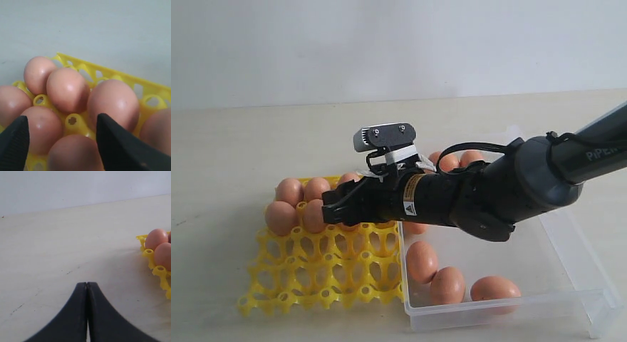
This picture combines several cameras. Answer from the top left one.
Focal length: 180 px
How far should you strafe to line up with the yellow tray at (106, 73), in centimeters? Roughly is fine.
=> right 5cm
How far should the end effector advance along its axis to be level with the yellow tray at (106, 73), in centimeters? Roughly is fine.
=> 8cm
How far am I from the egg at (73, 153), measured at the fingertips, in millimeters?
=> 18mm
